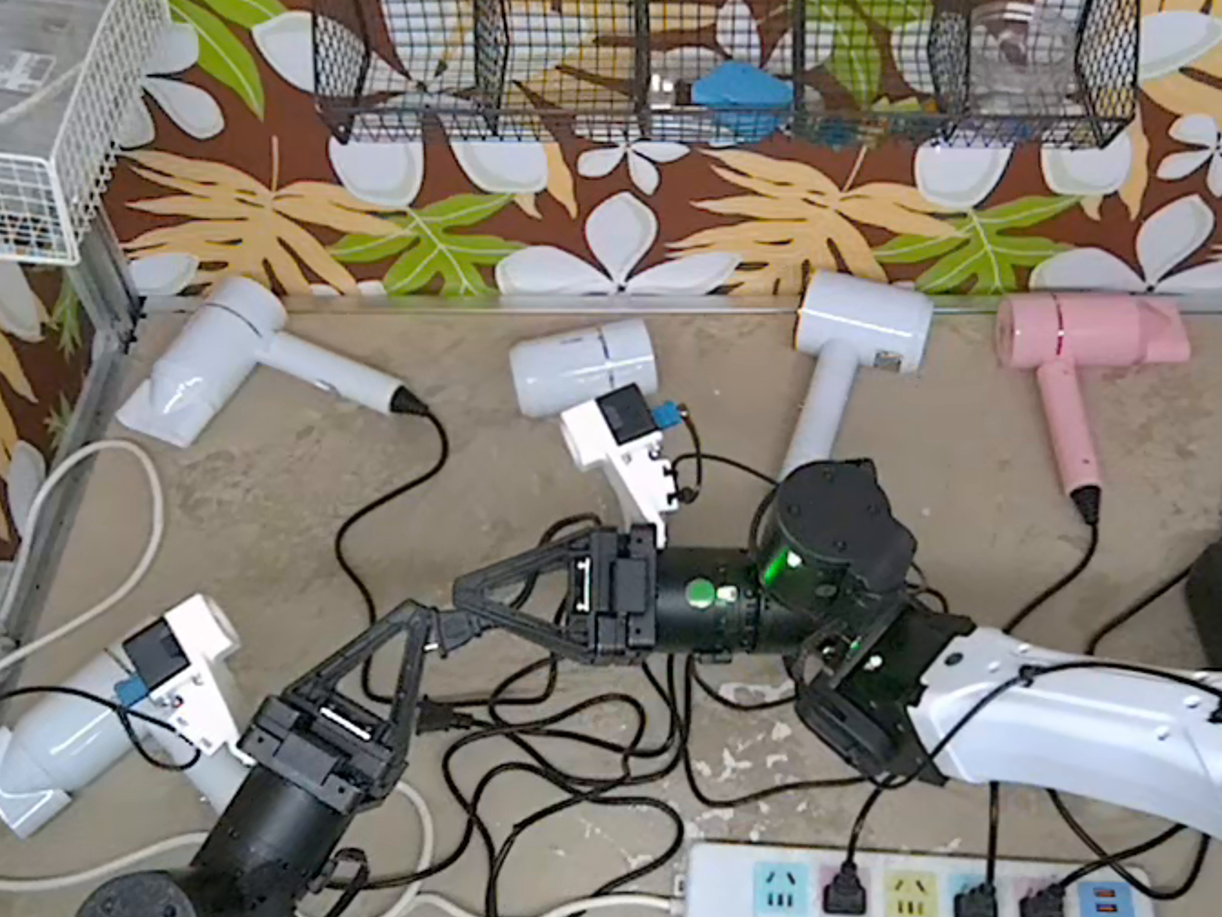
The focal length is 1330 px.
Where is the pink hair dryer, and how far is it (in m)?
(1053, 337), 1.136 m
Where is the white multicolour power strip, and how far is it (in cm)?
(848, 916), 85.1 cm
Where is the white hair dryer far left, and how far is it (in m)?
(215, 342), 1.145 m
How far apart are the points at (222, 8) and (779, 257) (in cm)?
51.7
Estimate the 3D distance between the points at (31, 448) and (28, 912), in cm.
41.4
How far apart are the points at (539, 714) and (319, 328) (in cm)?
45.3
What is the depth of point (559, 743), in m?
0.954
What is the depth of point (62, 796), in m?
0.904
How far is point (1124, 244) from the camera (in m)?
1.228
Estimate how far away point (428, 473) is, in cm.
110.9
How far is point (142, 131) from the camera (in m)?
1.122
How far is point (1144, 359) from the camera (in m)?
1.156
